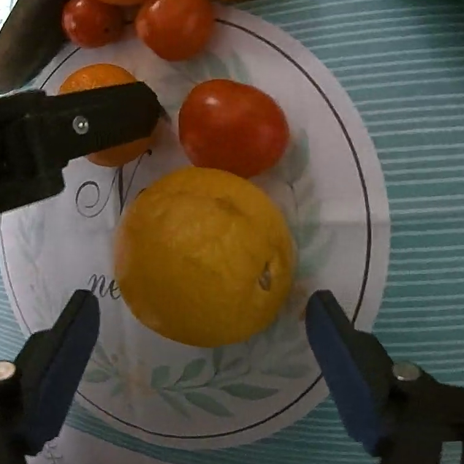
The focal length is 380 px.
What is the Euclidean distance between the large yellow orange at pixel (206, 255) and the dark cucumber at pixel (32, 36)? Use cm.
14.0 cm
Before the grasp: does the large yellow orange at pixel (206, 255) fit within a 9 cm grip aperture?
Yep
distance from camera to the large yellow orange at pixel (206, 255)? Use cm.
9.2 cm
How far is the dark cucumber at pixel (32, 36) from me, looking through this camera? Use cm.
15.6 cm
